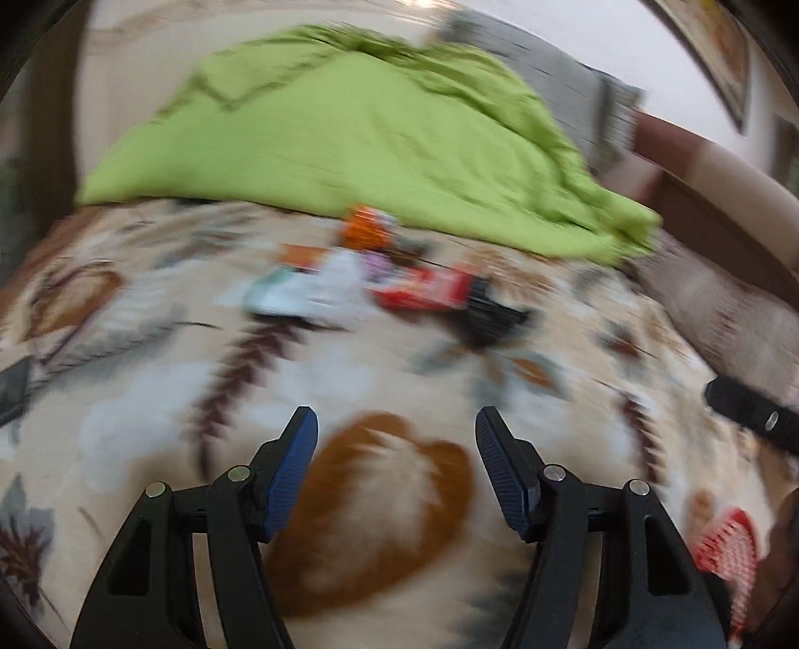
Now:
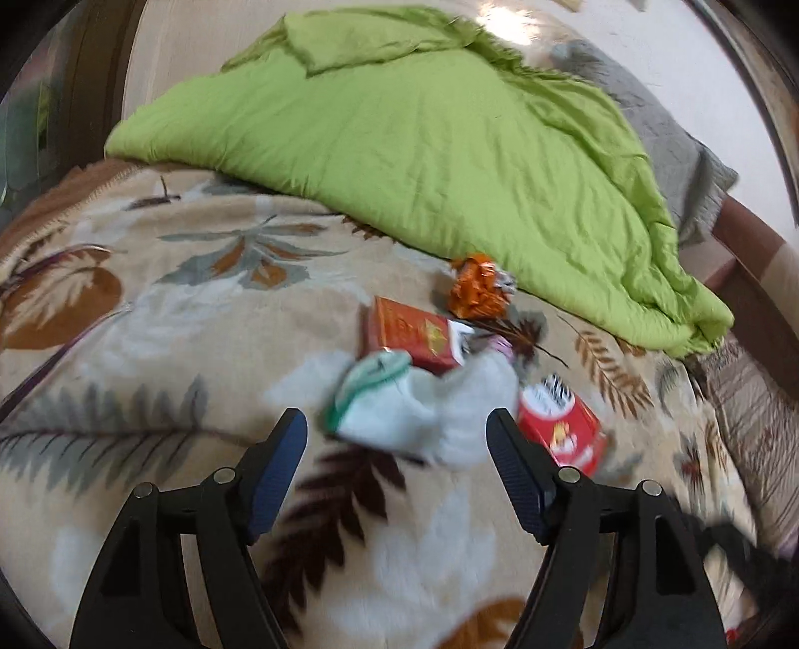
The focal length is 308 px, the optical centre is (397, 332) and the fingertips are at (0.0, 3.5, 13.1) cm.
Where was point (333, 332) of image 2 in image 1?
[257, 267]
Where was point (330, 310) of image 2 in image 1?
[254, 257]
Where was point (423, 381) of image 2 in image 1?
[306, 277]
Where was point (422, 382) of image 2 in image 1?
[306, 278]
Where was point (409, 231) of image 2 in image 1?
[316, 205]
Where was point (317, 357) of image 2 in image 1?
[246, 280]
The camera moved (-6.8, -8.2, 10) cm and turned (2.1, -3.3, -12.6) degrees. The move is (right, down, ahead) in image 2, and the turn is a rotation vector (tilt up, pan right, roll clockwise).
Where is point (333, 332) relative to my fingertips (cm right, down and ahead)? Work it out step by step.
Match in image 1: (257, 267)
Lens distortion: too large to triangulate
Depth by eye ≈ 19.5 cm
Right of the camera = (x - centre x) × depth / focal length = (333 - 397) × 19.5 / 308 = -4.1 cm
Down from the camera = (y - centre y) × depth / focal length = (332 - 332) × 19.5 / 308 = 0.0 cm
From the fingertips = (right, down, depth) - fingertips = (-4.1, 0.0, 19.5) - (0.0, 3.5, 13.1) = (-4.1, -3.5, 6.4) cm
If I closed now, would that point be between the fingertips? no
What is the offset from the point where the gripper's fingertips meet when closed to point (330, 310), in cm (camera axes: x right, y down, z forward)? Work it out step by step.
Match in image 1: (254, 257)
Lens distortion: too large to triangulate
Depth by eye ≈ 20.4 cm
Right of the camera ≈ -4.6 cm
Down from the camera ≈ -1.5 cm
From the fingertips = (right, down, depth) - fingertips = (-4.6, -1.5, 20.4) - (0.0, 3.5, 13.1) = (-4.6, -5.0, 7.3) cm
If I closed now, would that point be between the fingertips? no
